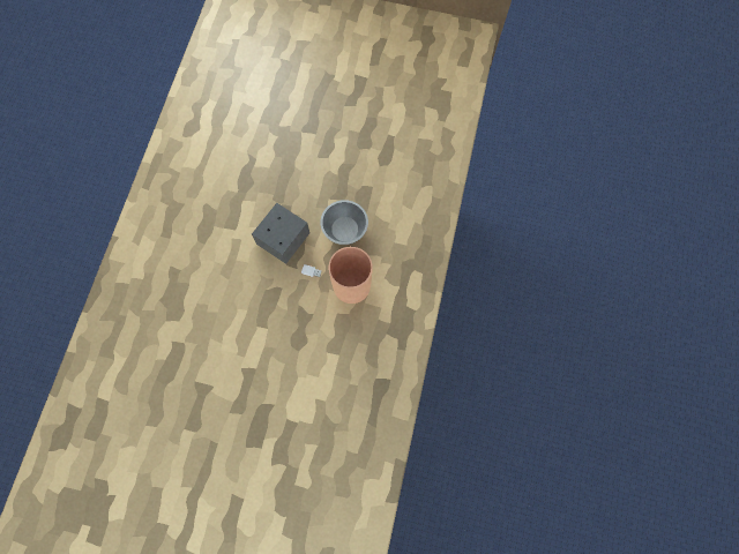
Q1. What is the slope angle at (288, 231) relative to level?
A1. ~0°

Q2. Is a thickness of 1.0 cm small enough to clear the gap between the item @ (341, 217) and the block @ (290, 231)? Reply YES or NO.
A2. YES

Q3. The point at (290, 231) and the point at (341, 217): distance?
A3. ~10.6 cm

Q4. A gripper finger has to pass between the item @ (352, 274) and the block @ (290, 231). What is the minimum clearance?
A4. ~8.5 cm

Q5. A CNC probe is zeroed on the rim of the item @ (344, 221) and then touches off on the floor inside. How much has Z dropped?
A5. ~3.3 cm

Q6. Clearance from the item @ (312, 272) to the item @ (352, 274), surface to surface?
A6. ~2.5 cm

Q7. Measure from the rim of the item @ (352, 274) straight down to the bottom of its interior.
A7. ~9.8 cm

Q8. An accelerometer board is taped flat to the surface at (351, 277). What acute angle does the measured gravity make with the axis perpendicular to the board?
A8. ~0°

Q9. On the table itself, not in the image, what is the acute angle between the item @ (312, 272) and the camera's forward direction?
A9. ~75°

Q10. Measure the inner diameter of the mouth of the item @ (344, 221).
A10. ~7.6 cm

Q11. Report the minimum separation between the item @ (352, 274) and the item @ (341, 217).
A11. ~3.0 cm

